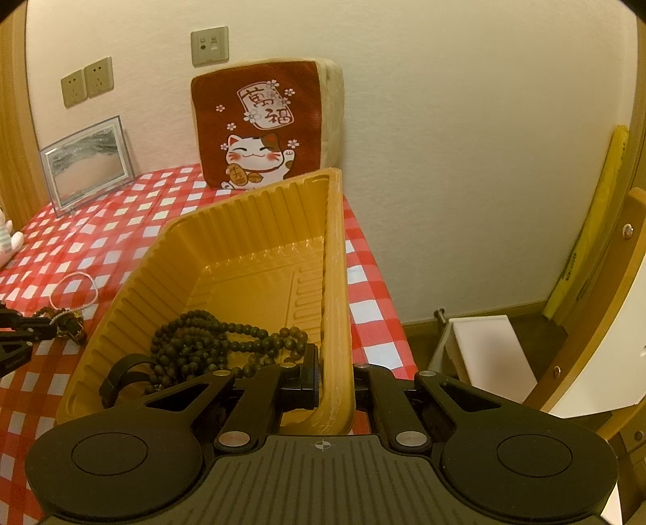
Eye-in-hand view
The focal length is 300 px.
* **closest between the surface at (x=553, y=185) and the surface at (x=329, y=86):** surface at (x=329, y=86)
* **the surface at (x=386, y=386) or the surface at (x=173, y=45) in front:** surface at (x=386, y=386)
* **depth of the surface at (x=104, y=235) (inches):** 16.4
